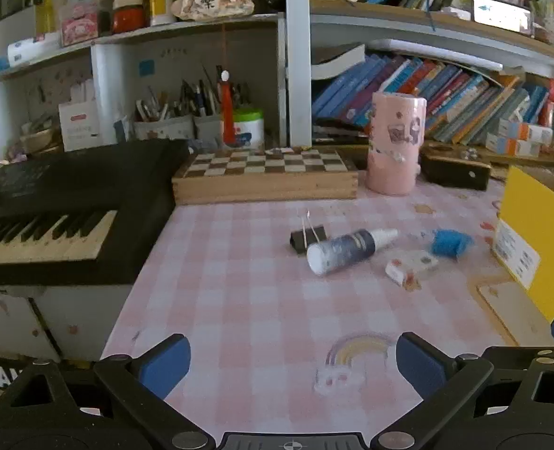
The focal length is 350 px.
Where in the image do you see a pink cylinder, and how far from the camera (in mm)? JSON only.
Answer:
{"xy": [395, 144], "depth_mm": 522}

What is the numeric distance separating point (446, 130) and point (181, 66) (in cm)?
67.8

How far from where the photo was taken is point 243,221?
1.604 feet

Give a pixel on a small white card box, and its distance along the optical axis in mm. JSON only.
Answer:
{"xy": [411, 268], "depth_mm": 350}

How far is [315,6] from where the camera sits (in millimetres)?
560

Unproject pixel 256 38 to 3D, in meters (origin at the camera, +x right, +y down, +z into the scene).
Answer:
(-0.057, -0.478, 0.816)

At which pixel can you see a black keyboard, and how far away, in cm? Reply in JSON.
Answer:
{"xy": [34, 210], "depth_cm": 50.3}

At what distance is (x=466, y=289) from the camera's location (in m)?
0.333

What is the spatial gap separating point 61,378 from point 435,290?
0.344 m

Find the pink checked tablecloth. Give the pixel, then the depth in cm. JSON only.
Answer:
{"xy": [246, 304], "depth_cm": 33.2}

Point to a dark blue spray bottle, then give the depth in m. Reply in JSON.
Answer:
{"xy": [348, 251], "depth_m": 0.365}

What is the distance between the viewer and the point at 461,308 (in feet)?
1.007

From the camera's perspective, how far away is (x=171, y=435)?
5.8cm

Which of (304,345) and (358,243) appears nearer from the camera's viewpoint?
(304,345)

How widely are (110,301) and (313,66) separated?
77.9 cm

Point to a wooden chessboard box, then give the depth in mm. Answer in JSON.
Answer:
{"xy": [265, 177], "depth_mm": 529}

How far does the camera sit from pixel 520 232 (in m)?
0.332

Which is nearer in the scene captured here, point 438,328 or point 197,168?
point 438,328

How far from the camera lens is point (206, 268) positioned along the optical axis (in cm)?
38.9

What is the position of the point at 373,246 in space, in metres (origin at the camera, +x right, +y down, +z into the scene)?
(0.106, 0.023, 0.378)

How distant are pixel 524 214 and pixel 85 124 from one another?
33.28 inches

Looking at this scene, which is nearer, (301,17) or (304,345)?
(304,345)

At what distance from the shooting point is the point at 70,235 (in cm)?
44.3
